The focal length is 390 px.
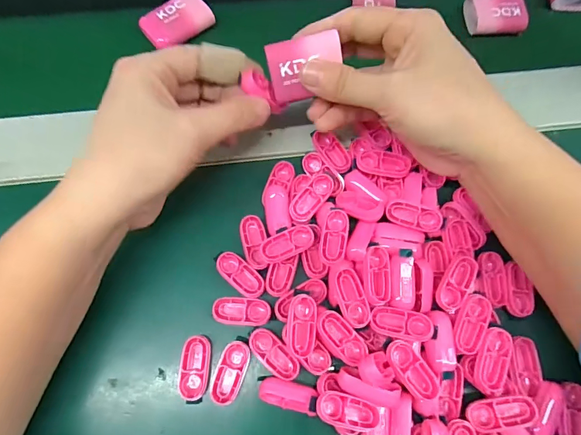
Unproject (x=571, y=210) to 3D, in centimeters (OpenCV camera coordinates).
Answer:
(13.5, -0.3, 18.6)

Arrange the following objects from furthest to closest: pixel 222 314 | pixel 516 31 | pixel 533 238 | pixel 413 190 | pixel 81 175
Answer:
pixel 516 31
pixel 413 190
pixel 222 314
pixel 533 238
pixel 81 175

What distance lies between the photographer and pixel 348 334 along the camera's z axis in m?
0.217

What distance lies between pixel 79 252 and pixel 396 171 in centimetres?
18.7

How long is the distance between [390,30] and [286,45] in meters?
0.057

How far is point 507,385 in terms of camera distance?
224 millimetres

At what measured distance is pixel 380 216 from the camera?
239mm

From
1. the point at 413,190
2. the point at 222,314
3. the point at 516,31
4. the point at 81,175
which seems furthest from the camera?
the point at 516,31

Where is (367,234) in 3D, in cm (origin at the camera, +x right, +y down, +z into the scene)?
(4.7, 1.1, 23.8)

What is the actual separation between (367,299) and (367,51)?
0.152m

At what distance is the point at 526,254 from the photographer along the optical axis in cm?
21.2

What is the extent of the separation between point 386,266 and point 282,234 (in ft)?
0.212

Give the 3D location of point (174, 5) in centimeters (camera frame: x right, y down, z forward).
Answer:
(-8.9, -16.4, 30.0)

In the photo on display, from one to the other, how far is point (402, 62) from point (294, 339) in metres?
0.161

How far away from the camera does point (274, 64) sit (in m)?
0.216

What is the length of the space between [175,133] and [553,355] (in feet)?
0.817

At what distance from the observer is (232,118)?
0.682 feet

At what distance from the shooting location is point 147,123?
185 mm

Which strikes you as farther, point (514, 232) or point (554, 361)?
point (554, 361)

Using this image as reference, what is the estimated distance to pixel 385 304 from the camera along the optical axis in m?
0.222

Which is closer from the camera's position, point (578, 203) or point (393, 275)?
point (578, 203)

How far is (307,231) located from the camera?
0.775ft
